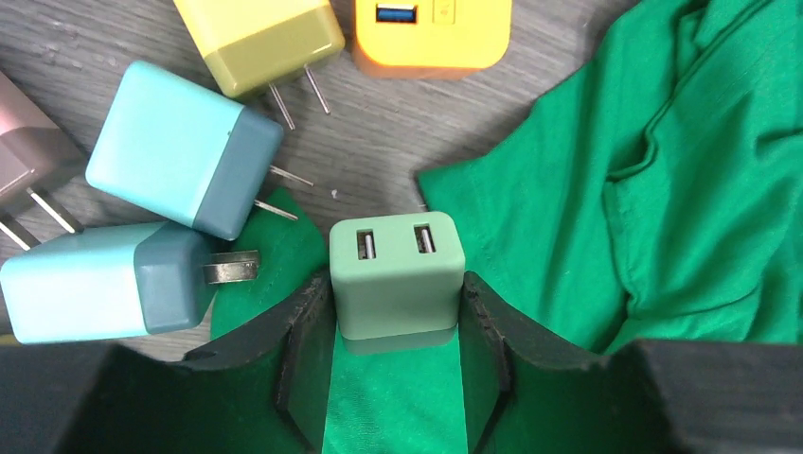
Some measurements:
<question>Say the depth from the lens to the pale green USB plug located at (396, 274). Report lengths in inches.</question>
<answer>I'd say 4.7 inches.</answer>
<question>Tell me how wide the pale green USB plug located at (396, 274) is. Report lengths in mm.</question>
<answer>I'd estimate 39 millimeters.</answer>
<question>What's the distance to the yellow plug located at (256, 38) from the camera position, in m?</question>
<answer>It's about 0.115 meters away.</answer>
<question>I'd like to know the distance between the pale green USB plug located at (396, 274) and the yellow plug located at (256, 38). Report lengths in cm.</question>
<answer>It's about 7.8 centimeters.</answer>
